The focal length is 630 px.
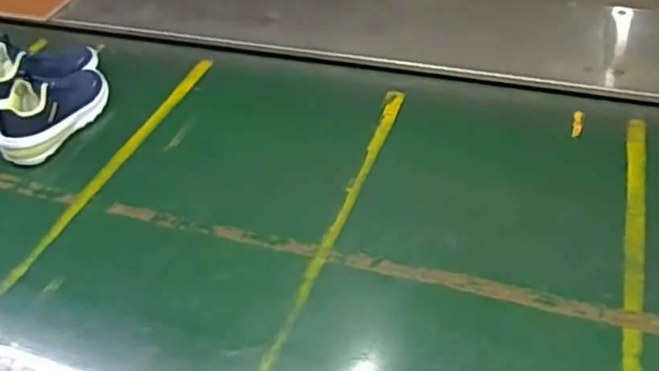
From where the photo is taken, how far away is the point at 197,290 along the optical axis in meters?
0.731

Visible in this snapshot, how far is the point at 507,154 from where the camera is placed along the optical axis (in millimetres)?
865

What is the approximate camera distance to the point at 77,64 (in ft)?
3.407

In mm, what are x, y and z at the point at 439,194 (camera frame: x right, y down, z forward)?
(142, 11, 813)

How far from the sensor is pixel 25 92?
0.900 m

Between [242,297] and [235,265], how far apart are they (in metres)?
0.048

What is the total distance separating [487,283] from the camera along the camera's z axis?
699 mm

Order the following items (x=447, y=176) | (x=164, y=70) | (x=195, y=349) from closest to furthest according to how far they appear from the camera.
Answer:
(x=195, y=349)
(x=447, y=176)
(x=164, y=70)

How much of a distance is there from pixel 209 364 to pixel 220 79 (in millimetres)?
508

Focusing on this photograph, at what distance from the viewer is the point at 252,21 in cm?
115.8

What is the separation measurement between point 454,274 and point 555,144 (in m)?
0.285

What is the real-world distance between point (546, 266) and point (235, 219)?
1.294ft

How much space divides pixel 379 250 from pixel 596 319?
0.247m

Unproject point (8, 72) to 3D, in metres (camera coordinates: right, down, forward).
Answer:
(-0.502, -0.178, 0.976)

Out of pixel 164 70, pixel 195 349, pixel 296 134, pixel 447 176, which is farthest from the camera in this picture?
pixel 164 70

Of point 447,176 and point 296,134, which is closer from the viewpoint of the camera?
point 447,176

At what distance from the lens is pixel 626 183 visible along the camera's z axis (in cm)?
80.6

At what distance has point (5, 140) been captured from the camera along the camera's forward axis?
89.3cm

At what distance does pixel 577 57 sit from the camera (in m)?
0.991

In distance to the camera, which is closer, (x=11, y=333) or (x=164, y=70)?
(x=11, y=333)

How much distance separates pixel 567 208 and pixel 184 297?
0.478 metres

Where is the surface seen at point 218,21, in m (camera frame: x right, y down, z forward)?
(-0.215, -0.318, 1.200)

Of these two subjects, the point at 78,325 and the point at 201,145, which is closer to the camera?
the point at 78,325
